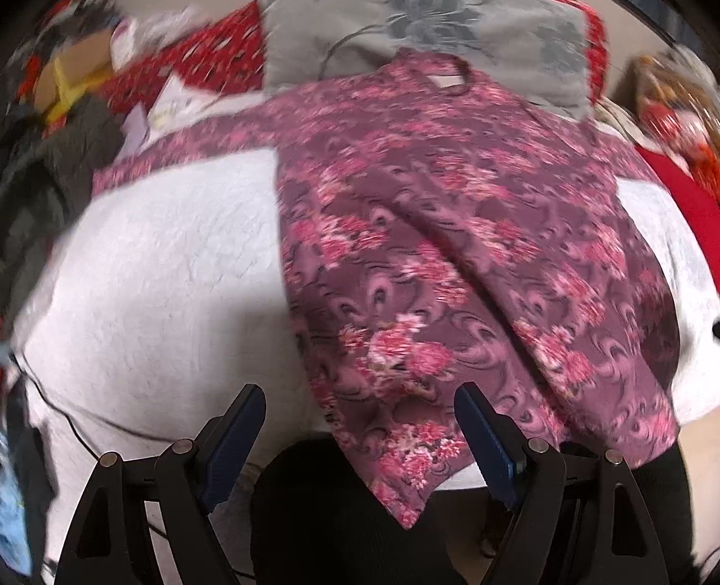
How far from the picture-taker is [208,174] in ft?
0.969

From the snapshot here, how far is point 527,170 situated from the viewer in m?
0.277

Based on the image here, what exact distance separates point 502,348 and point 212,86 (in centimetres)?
74.8

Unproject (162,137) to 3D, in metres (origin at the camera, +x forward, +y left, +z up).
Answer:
(0.377, 0.351, 0.283)

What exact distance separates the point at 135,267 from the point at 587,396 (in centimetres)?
43.1

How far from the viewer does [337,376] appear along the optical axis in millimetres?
190

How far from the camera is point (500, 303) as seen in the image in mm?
190

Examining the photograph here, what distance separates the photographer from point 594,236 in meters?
0.221

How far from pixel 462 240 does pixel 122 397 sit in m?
0.333

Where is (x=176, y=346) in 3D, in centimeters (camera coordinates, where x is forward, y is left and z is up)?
(21.0, 15.6, -4.5)

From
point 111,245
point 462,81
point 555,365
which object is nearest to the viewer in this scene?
point 555,365

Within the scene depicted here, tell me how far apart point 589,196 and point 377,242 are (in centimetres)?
26.9

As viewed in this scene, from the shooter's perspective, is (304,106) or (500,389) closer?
(500,389)

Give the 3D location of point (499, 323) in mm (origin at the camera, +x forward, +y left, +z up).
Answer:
(197, -103, -22)

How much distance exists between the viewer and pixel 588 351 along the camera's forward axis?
169 mm

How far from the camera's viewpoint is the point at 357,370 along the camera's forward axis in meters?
0.192

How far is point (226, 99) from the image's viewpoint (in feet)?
1.667

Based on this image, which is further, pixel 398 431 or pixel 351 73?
pixel 351 73

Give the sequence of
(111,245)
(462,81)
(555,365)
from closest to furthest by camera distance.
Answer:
(555,365) < (111,245) < (462,81)

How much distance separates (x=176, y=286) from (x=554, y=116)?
645 millimetres

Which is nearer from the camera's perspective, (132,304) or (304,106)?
(132,304)

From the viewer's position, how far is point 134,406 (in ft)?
0.633

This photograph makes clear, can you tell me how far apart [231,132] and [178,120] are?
0.992ft
